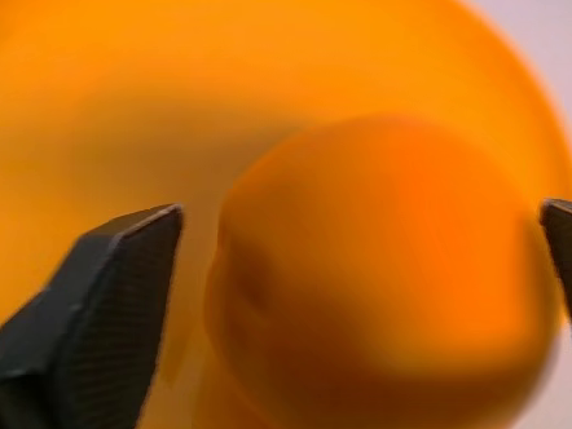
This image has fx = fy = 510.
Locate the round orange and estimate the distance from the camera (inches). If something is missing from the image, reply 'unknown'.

382,292, 3.1 inches

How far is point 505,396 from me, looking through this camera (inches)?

3.2 inches

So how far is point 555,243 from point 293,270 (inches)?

1.9 inches

